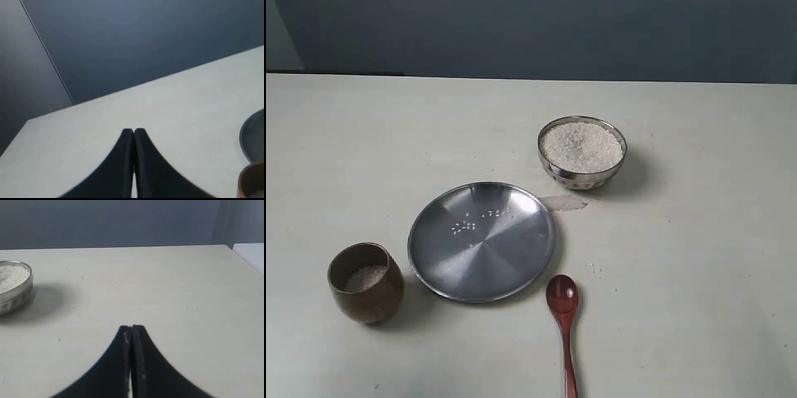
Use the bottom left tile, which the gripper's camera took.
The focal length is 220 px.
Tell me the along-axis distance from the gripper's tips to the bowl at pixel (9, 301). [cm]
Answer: Approximately 23.8 centimetres.
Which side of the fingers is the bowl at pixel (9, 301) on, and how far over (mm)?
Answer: 205 millimetres left.
